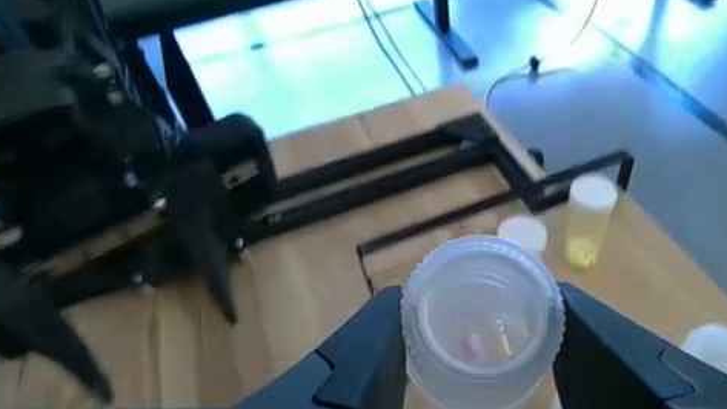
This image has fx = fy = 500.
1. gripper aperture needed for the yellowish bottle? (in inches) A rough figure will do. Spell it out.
one inch
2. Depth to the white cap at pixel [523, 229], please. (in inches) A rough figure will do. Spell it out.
eleven inches
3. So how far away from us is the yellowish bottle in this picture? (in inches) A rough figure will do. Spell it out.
eleven inches
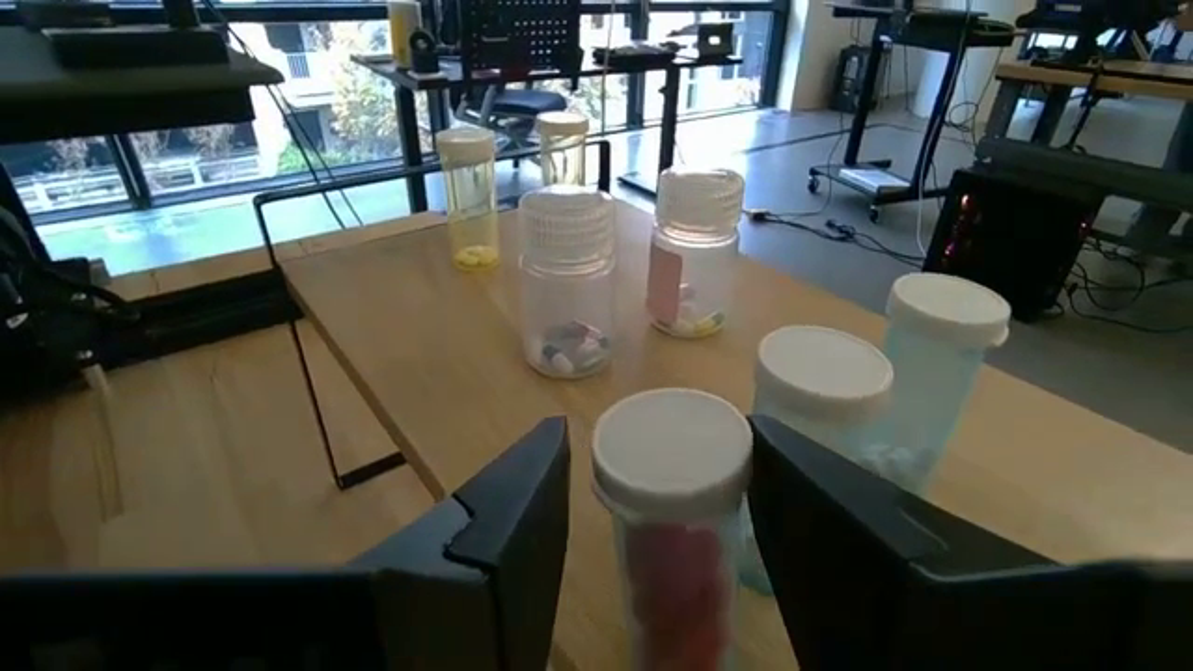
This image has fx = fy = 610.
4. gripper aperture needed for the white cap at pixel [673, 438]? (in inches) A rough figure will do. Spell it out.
one inch
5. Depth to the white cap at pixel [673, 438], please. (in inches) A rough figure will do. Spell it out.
four inches
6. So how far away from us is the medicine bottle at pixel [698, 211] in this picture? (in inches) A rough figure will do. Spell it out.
nine inches
